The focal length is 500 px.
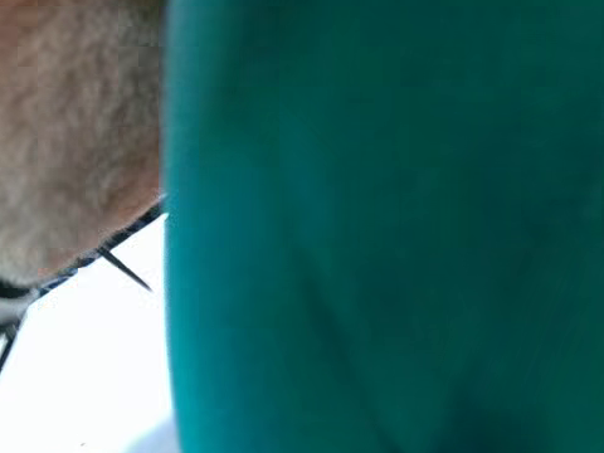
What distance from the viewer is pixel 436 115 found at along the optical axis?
4.8cm

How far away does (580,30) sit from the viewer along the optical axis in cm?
4.6

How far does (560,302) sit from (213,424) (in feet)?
0.13

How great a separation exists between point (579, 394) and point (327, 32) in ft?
0.15

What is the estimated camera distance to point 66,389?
1.292 ft

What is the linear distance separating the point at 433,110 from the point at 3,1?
0.06 m

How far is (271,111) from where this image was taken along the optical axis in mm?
49

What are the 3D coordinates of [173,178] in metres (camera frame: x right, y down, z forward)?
(-0.014, -0.005, 0.052)

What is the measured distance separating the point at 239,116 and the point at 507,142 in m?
0.03

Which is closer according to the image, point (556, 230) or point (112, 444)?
point (556, 230)

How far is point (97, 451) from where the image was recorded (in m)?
0.31

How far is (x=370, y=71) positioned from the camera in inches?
1.89

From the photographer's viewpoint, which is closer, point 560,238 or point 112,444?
point 560,238

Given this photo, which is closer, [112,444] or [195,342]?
[195,342]

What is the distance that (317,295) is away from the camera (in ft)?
0.17

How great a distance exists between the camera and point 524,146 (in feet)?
0.16

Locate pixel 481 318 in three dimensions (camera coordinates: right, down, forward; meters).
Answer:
(0.019, 0.010, 0.053)

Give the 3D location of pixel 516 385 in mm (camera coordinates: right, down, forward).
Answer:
(23, 17, 54)

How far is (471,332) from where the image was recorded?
0.05 meters

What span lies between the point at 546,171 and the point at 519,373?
0.85 inches
